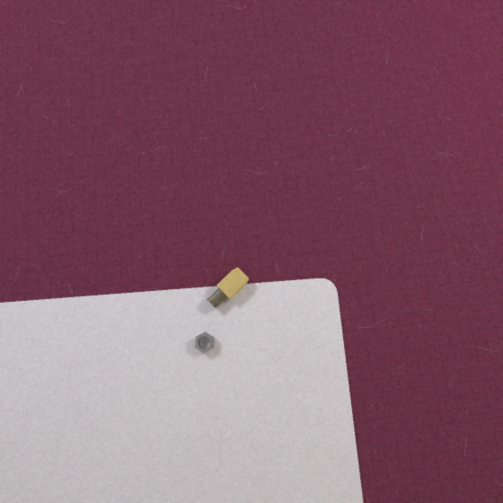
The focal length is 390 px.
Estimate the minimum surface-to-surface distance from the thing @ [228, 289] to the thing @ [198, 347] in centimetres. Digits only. 2.2
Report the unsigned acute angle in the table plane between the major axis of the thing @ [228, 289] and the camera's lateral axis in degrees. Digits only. 45
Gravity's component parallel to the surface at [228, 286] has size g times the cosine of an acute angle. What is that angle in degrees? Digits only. 90
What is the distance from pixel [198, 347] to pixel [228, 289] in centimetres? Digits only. 5.6
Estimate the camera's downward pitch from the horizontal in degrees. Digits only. 78
